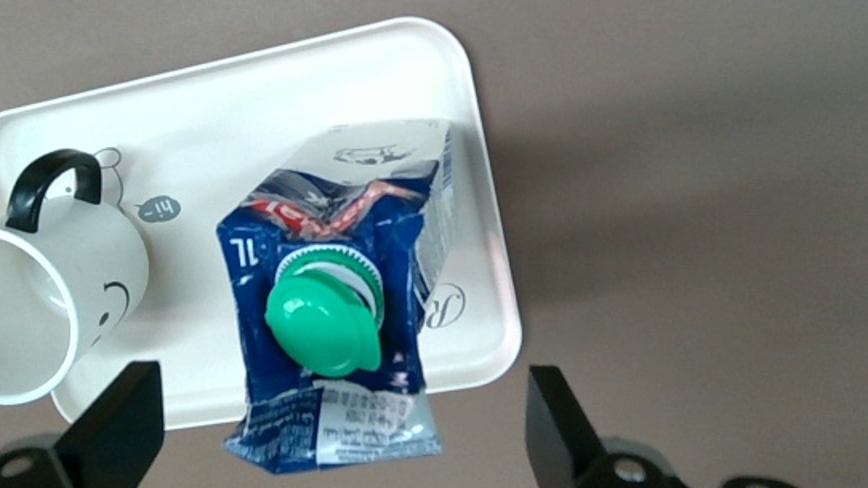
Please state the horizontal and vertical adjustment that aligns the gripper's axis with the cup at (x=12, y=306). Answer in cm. 19.9 centimetres to the left / 4.5 centimetres down
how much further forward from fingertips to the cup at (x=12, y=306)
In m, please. 0.177 metres
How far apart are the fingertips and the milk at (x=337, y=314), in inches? 0.8 inches
